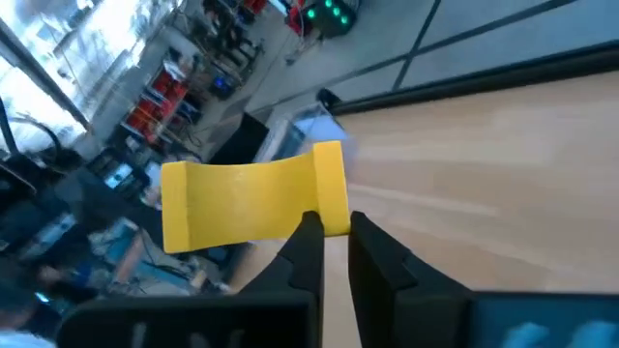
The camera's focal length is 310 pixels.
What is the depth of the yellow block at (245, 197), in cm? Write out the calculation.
Actual size ≈ 6.6 cm
Edge pixels: (163, 207), (345, 187)
Size in the image = √((345 − 163)² + (207 − 187)²) = 183 px
Depth = focal length × actual size / size in the image = 310 × 6.6 / 183 = 11.2 cm
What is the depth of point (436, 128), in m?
0.419
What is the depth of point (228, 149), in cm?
254.5
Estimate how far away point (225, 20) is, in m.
5.382
